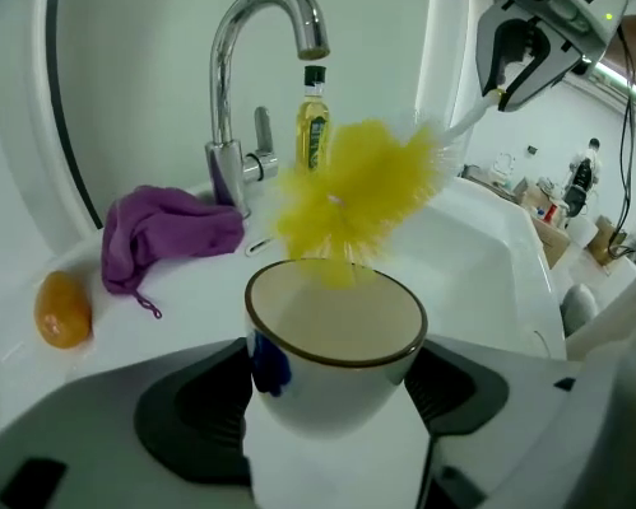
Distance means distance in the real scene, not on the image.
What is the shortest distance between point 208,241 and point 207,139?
279 mm

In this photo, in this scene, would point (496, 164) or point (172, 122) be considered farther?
point (496, 164)

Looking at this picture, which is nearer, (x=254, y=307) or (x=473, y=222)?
(x=254, y=307)

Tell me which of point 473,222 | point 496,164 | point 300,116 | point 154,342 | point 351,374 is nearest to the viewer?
point 351,374

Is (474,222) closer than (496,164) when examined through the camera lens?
Yes

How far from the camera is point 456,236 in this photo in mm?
329

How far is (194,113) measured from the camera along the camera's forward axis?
290 millimetres

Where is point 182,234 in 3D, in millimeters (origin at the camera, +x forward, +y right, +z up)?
(180, -142, 20)

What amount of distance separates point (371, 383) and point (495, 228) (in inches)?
17.16

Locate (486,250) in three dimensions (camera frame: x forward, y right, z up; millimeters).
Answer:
(294, 316, 5)

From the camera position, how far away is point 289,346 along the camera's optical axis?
73 mm

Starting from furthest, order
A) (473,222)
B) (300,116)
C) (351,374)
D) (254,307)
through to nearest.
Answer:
(473,222) → (300,116) → (254,307) → (351,374)

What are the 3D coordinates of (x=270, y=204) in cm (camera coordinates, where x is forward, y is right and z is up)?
(30.7, -7.8, 8.3)

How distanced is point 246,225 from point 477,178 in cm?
221.3

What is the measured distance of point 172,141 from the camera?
11.58 inches

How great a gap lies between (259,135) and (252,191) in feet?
0.303

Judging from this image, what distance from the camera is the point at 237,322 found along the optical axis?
197 millimetres

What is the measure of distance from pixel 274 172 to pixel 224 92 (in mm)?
133

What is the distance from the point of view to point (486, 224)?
0.323 meters

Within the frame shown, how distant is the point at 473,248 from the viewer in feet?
1.010

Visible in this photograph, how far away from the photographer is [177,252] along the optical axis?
0.601ft

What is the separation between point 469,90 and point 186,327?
8.857 ft

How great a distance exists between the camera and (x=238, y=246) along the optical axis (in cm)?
22.9
